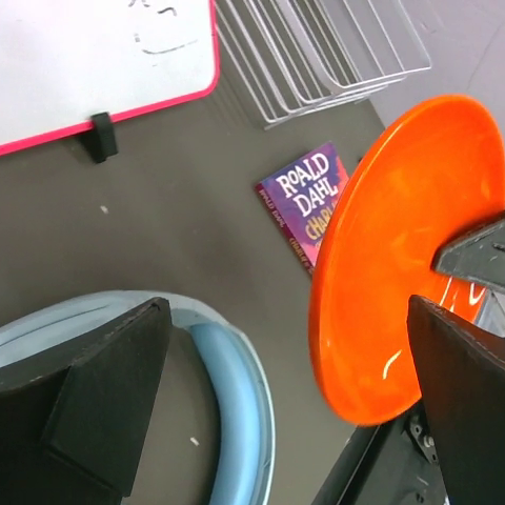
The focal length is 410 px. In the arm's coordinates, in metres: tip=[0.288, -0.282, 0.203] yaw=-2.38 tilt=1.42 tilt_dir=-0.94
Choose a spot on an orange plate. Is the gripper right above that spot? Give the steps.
Orange plate: pixel (431, 179)
Spot straight below the gripper: (107, 382)
Error right in the picture ~ 0.058 m
Error up in the picture ~ 0.066 m
Picture right, in the arm's axes = (cos(yaw), sin(yaw)) = (cos(-2.38), sin(-2.38)) = (-0.724, -0.690)
Picture up, in the arm's axes = (-sin(yaw), cos(yaw)) = (0.690, -0.724)
Move = error right * picture right + error up * picture up = 0.058 * (-0.724, -0.690) + 0.066 * (0.690, -0.724) = (0.004, -0.088) m
Goal = tip + move = (0.288, -0.282) + (0.004, -0.088) = (0.292, -0.370) m
Length of the move = sqrt(0.004**2 + (-0.088)**2) = 0.088 m
Lined up (within 0.02 m)? 0.088 >= 0.02, so no
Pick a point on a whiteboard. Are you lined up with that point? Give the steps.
Whiteboard: pixel (32, 67)
Spot straight below the gripper: (107, 382)
Error right in the picture ~ -0.105 m
Error up in the picture ~ 0.164 m
Picture right, in the arm's axes = (cos(yaw), sin(yaw)) = (cos(-2.38), sin(-2.38)) = (-0.724, -0.690)
Picture up, in the arm's axes = (-sin(yaw), cos(yaw)) = (0.690, -0.724)
Move = error right * picture right + error up * picture up = -0.105 * (-0.724, -0.690) + 0.164 * (0.690, -0.724) = (0.189, -0.046) m
Goal = tip + move = (0.288, -0.282) + (0.189, -0.046) = (0.477, -0.328) m
Length of the move = sqrt(0.189**2 + (-0.046)**2) = 0.195 m
Lined up (within 0.02 m)? 0.195 >= 0.02, so no
